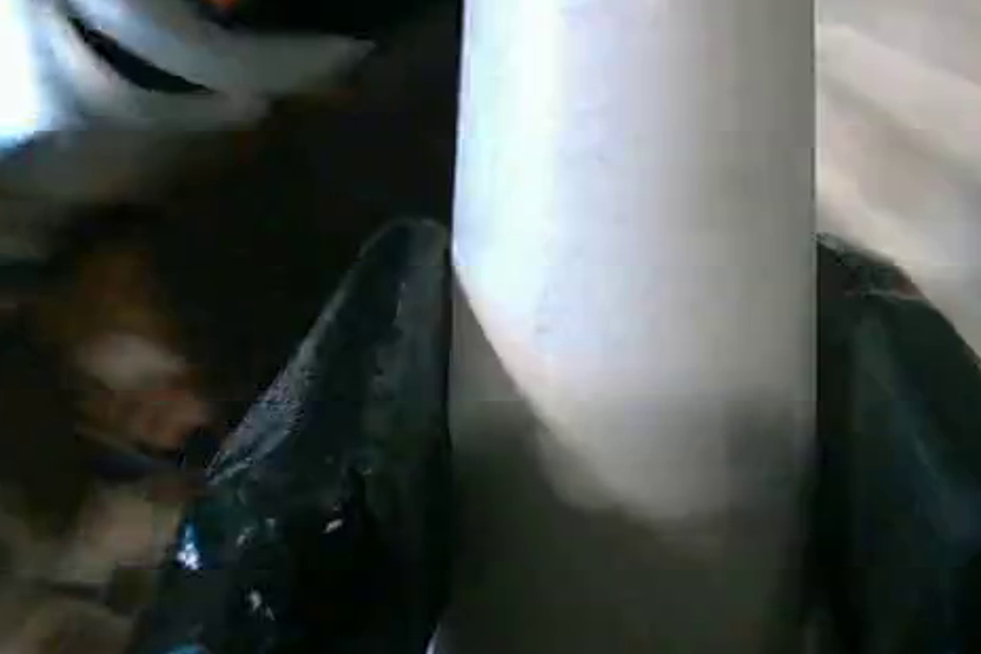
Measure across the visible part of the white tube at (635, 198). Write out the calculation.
Actual size ≈ 3.9 cm
Endpoints: (459, 193), (811, 204)
Apparent size = √((811 − 459)² + (204 − 193)²) = 352 px
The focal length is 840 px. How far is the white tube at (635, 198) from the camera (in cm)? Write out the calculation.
Depth = focal length × actual size ÷ apparent size = 840 × 3.9 ÷ 352 = 9.3 cm
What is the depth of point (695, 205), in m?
0.086
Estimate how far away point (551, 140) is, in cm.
8.9
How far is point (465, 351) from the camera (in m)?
0.090
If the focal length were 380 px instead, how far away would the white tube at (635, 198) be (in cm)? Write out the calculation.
Depth = focal length × actual size ÷ apparent size = 380 × 3.9 ÷ 352 = 4.2 cm
